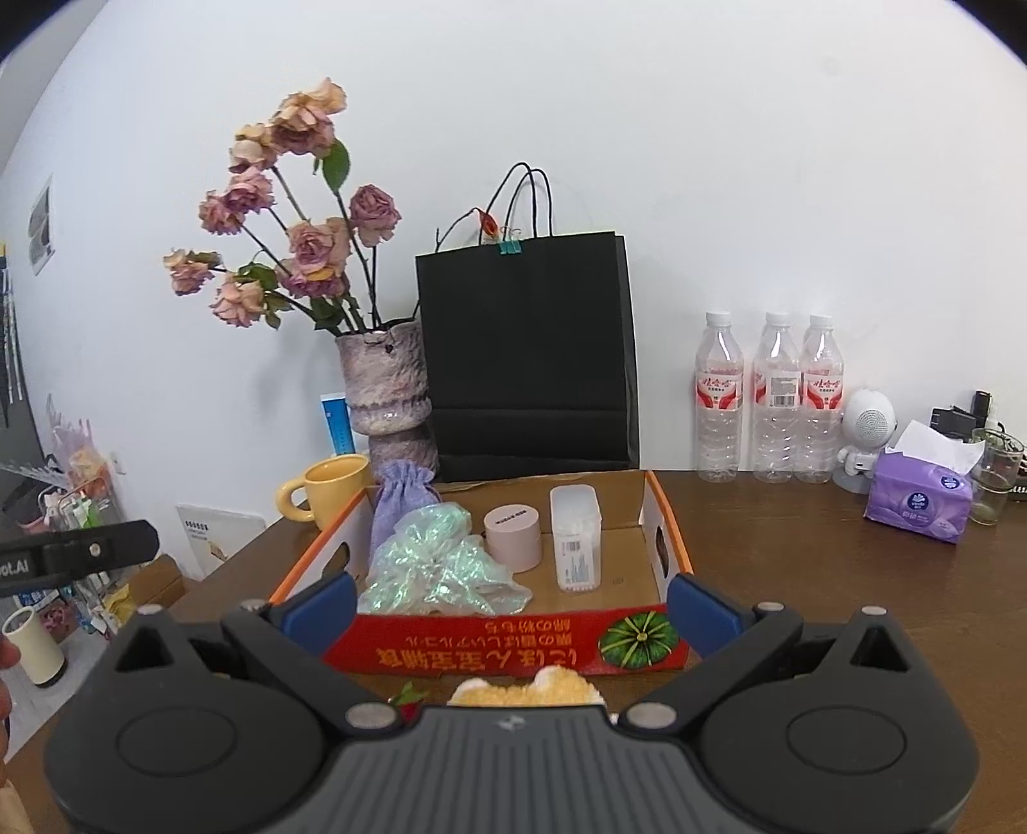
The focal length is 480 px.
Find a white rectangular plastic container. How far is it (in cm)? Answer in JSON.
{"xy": [576, 536], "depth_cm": 40.6}
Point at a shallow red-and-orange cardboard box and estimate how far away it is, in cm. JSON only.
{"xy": [508, 648], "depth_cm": 32.5}
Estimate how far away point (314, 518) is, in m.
0.606
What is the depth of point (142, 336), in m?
0.953
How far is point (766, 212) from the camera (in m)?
0.491
